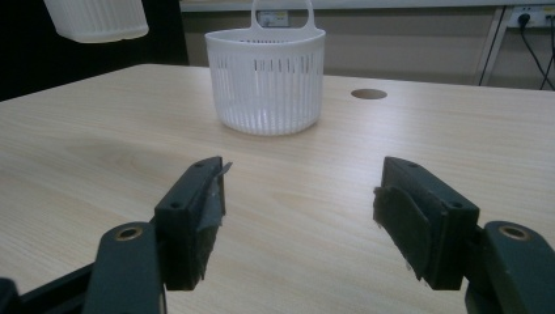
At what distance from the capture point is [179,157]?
28.3 cm

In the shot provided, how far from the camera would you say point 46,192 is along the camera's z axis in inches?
9.52

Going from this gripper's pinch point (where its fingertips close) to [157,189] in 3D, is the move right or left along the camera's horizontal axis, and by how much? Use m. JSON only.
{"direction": "left", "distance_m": 0.110}

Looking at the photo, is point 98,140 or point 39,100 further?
point 39,100

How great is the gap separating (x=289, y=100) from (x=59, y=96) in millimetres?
424

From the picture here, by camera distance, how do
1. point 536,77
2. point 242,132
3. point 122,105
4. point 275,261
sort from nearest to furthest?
point 275,261 < point 242,132 < point 122,105 < point 536,77

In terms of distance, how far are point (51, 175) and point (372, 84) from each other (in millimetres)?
441

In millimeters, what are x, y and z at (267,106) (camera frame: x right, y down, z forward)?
(-9, -51, 290)

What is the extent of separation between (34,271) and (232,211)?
0.411 feet

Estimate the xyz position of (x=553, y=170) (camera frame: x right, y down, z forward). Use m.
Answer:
(0.237, 0.012, 0.243)

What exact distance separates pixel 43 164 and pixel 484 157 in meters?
0.431

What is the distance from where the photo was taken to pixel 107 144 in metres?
0.316

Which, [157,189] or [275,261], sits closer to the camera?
[275,261]

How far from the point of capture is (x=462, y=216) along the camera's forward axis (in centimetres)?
6.7

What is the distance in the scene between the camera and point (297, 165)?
0.861 ft

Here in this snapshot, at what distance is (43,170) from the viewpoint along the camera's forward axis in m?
0.273

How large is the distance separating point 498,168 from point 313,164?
0.531ft

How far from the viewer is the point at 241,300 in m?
0.152

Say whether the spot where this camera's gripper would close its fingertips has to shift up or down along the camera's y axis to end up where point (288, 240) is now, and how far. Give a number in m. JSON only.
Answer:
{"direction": "down", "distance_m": 0.048}

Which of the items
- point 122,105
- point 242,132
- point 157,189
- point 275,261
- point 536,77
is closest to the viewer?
point 275,261

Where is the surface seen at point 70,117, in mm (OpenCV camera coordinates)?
(-289, -56, 395)

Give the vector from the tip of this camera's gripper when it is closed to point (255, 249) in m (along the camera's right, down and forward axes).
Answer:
(-0.022, 0.052, 0.069)

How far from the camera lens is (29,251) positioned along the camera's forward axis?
0.610ft

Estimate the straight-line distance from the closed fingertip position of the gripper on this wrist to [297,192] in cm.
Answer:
11.7

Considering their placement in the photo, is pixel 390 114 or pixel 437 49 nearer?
pixel 390 114

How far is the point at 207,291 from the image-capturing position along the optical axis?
158mm

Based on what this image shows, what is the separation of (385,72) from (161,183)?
102.6 cm
